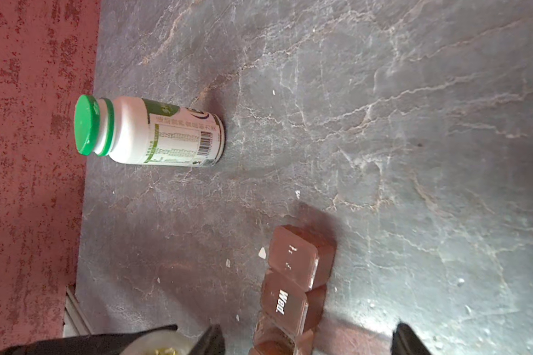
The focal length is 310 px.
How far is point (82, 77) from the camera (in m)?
0.618
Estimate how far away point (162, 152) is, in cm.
24.9
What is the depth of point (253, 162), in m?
0.263
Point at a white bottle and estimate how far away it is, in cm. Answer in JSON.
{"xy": [138, 131], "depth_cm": 23.2}
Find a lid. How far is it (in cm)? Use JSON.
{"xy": [86, 121], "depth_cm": 21.9}
